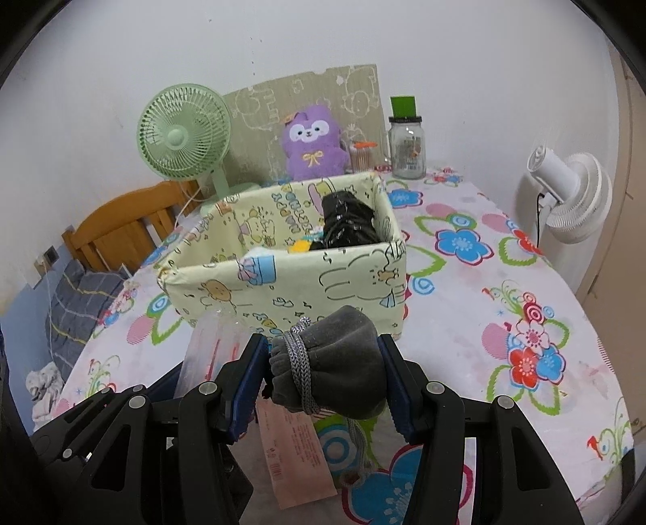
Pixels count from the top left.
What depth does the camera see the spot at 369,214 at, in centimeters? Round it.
Maybe 23 cm.
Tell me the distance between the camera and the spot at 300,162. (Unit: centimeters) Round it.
Estimated at 50 cm.
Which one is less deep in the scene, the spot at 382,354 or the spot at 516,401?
Looks like the spot at 382,354.
